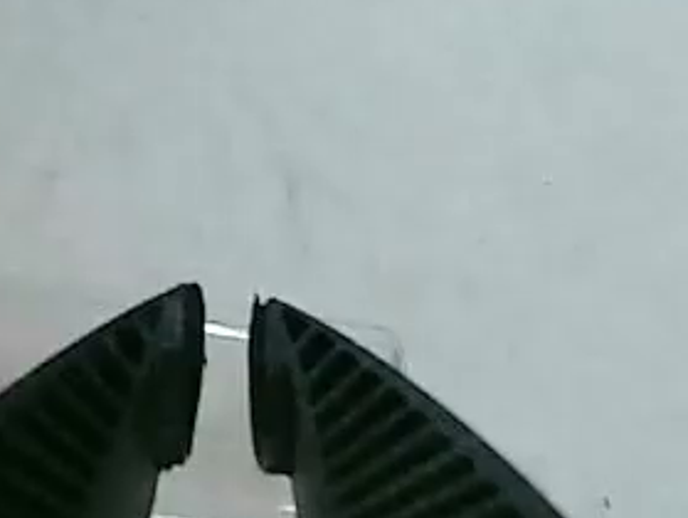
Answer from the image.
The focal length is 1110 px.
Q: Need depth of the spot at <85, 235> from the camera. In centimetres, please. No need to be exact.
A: 25 cm.
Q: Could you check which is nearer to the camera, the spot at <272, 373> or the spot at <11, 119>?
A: The spot at <272, 373>.
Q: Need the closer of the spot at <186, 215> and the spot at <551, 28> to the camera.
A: The spot at <186, 215>.
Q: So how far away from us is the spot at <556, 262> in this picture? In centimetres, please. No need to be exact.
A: 26 cm.
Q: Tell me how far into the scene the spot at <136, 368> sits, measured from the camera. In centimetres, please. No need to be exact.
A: 12 cm.
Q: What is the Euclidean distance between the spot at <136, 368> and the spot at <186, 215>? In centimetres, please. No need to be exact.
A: 13 cm.
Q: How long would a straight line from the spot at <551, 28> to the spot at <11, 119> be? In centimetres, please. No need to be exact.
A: 15 cm.
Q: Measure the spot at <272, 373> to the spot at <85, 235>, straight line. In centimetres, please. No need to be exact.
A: 13 cm.
